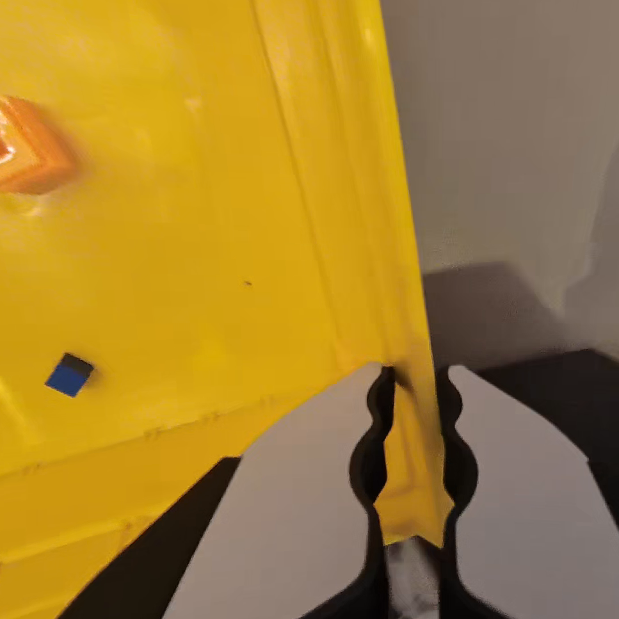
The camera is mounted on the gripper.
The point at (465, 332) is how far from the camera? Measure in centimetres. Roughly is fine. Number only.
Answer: 30
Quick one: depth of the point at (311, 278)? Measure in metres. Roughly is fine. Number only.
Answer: 0.21
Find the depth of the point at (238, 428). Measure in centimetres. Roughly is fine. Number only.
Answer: 21
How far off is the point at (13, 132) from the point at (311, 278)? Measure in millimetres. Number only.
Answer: 94
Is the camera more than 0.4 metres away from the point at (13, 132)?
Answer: No
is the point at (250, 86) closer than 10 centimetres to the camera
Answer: No
